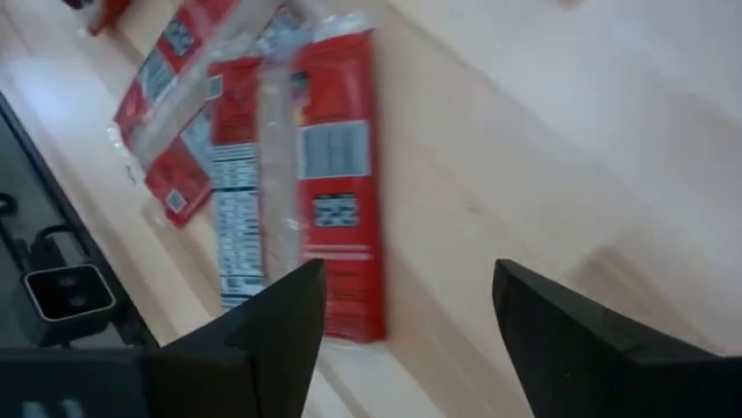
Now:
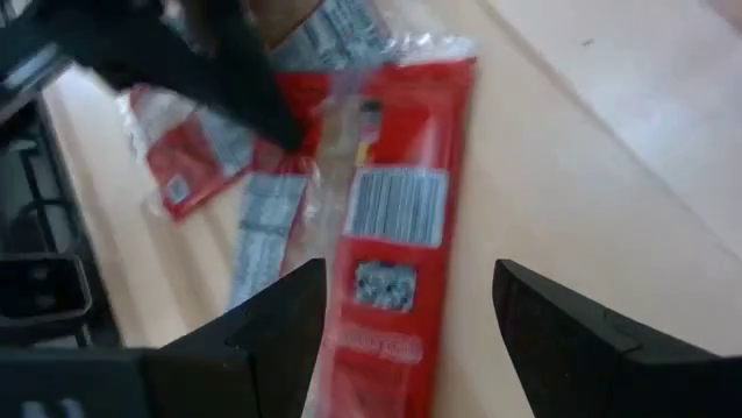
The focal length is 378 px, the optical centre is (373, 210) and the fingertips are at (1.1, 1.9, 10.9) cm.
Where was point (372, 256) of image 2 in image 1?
[323, 192]
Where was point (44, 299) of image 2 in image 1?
[76, 300]
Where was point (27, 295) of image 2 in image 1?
[60, 299]
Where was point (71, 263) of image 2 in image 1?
[94, 270]
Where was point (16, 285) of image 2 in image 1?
[50, 291]
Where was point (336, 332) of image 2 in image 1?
[307, 250]
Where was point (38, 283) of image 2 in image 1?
[68, 288]
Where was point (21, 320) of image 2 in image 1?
[59, 319]
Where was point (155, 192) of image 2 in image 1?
[156, 206]
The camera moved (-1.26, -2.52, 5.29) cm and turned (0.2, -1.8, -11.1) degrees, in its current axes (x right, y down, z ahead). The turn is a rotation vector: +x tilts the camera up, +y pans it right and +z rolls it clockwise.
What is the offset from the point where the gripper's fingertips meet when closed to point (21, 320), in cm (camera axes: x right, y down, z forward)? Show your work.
Match in image 1: (59, 319)
Lens distortion: small
With the camera's turn undone = (59, 319) rotated by (-0.2, 1.8, 11.1) degrees = (64, 258)
Shift in y = 258 - 320 = -62 px
Pixels from centre = 258 - 210 = 48 px
Depth = (focal length × move down - pixels from centre × move ahead) / shift = (378 × (-2.52) - 48 × 5.29) / (-62) = (-952.56 - 253.92) / (-62) = -1206.48 / (-62) = 19.5 cm
Right of the camera ≈ -18.4 cm
Down from the camera ≈ 5.7 cm
Offset = (right, down, depth) - fingertips = (-18.4, 5.7, 19.5) - (1.1, 1.9, 10.9) = (-19.5, 3.8, 8.6) cm
Would closing now pinch that exact spot? no
